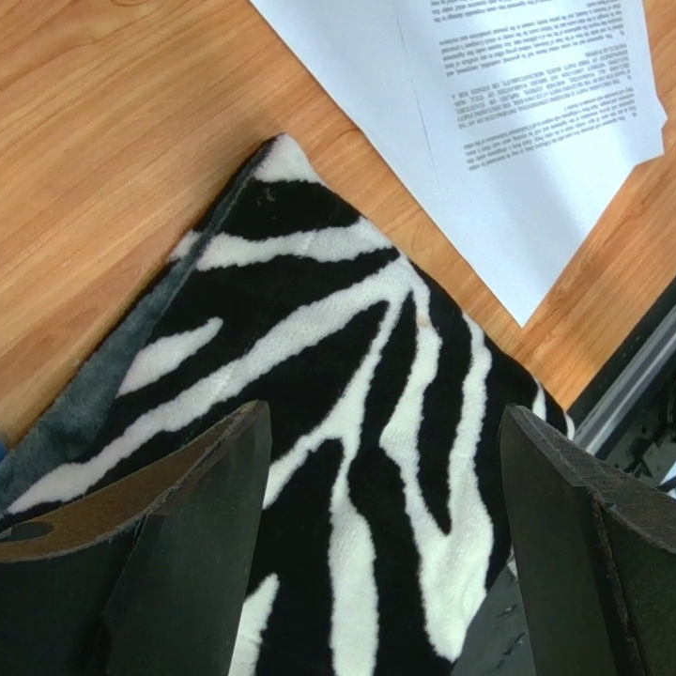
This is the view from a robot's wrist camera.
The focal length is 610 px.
What's the distance between the gripper's fingertips and the paper near column 514, row 179? Answer in a sentence. -> The distance separating the paper near column 514, row 179 from the fingertips is 28.6 centimetres.
Please find the distance between the zebra-striped cloth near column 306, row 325 and the gripper's fingertips. Answer in a sentence. -> The distance from the fingertips to the zebra-striped cloth is 14.1 centimetres.
